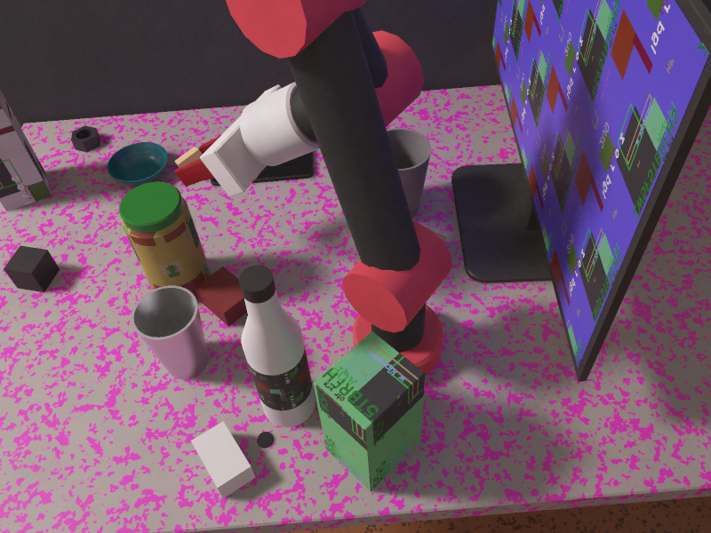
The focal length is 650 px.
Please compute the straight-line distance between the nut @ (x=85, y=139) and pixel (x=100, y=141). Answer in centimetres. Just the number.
3.0

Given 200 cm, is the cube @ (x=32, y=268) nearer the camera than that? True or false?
true

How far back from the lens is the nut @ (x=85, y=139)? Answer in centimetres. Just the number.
104.0

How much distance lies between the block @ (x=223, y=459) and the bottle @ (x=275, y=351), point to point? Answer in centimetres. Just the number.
14.8

